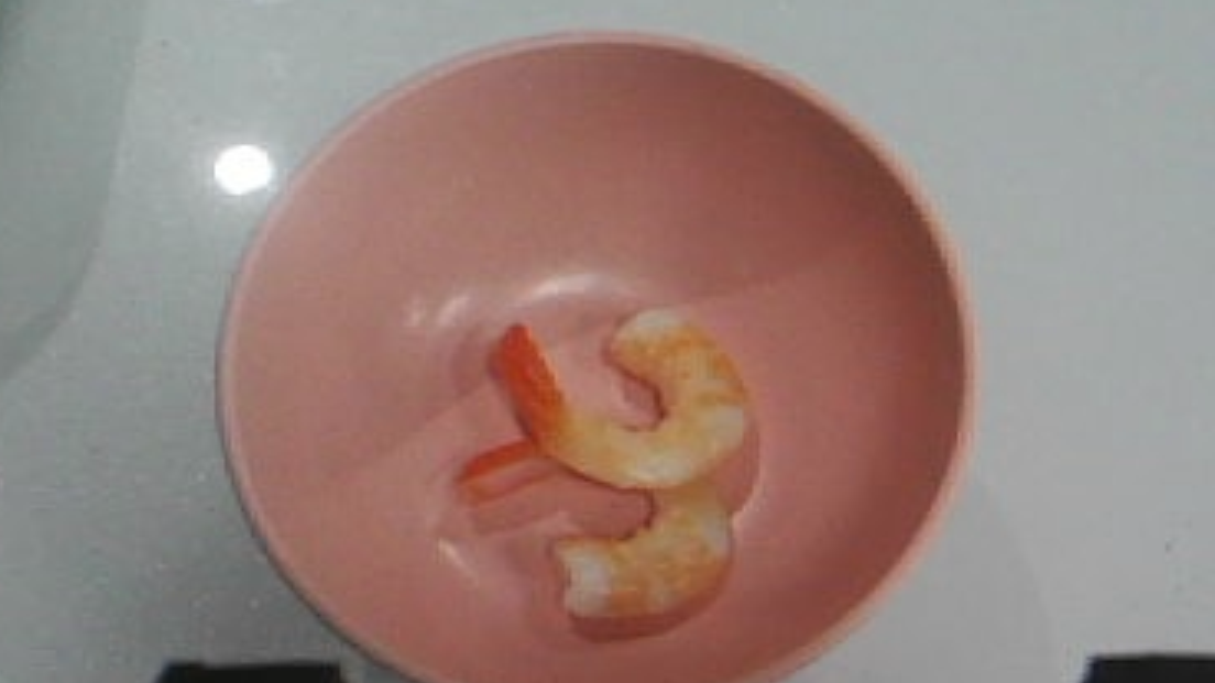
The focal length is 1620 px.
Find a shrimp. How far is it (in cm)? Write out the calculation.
Location: (658, 569)
Endpoints: (562, 601), (727, 518)
Size in pixels = sqrt((727 - 562)^2 + (601 - 518)^2) = 185 px
Actual size: about 3.7 cm
Depth = focal length * actual size / size in pixels = 1620 * 3.7 / 185 = 32.4 cm
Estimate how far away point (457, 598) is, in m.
0.31
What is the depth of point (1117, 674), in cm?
10.8
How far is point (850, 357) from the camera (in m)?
0.32
